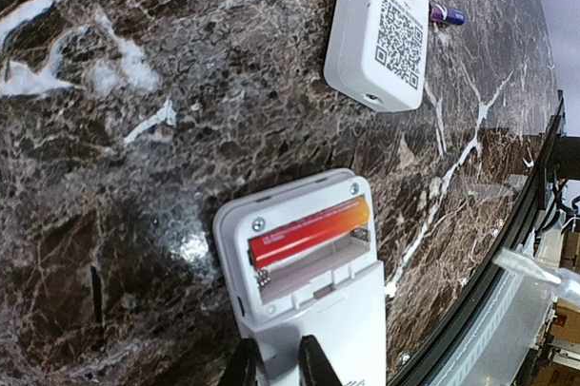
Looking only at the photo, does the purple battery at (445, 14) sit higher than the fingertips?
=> Yes.
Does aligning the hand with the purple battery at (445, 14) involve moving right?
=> Yes
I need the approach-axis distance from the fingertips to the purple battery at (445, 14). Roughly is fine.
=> Measured along the approach axis, the fingertips are short of the purple battery at (445, 14) by 0.10 metres.
